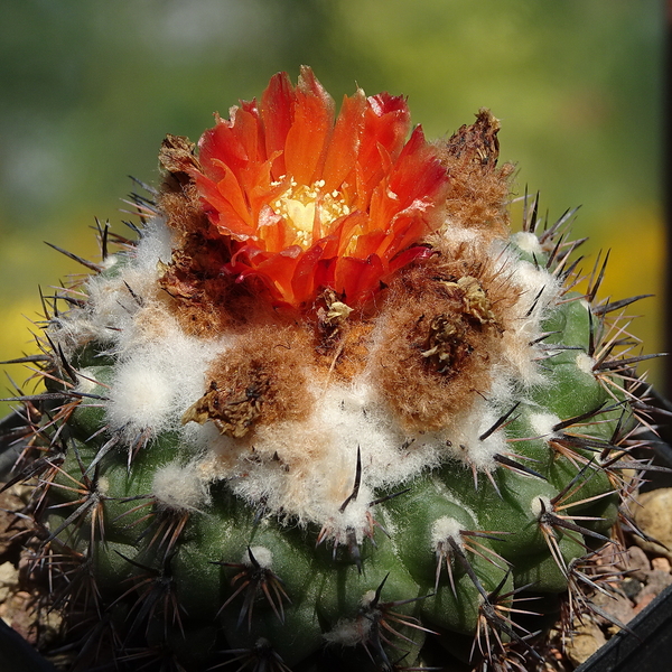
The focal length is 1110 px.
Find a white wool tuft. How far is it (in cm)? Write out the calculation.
Pixel: (157, 378)
Opposite edges: (124, 435), (182, 333)
Size in the image = √((182 − 124)² + (435 − 333)²) = 117 px
True size ≈ 1.3 cm
Depth = focal length × true size ÷ size in the image = 1110 × 1.3 ÷ 117 = 12.3 cm
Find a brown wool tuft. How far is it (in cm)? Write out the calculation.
Pixel: (440, 336)
Opposite edges: (407, 428), (474, 251)
Size in the image = √((474 − 407)² + (428 − 251)²) = 189 px
True size ≈ 2.0 cm
Depth = focal length × true size ÷ size in the image = 1110 × 2.0 ÷ 189 = 11.7 cm
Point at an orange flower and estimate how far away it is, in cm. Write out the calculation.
Pixel: (319, 190)
Opposite edges: (194, 173), (434, 208)
Size in the image = √((434 − 194)² + (208 − 173)²) = 243 px
True size ≈ 2.8 cm
Depth = focal length × true size ÷ size in the image = 1110 × 2.8 ÷ 243 = 12.8 cm
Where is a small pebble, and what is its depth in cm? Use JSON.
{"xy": [585, 643], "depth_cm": 14.3}
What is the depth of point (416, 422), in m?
0.12
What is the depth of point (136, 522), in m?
0.12
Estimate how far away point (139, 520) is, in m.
0.12
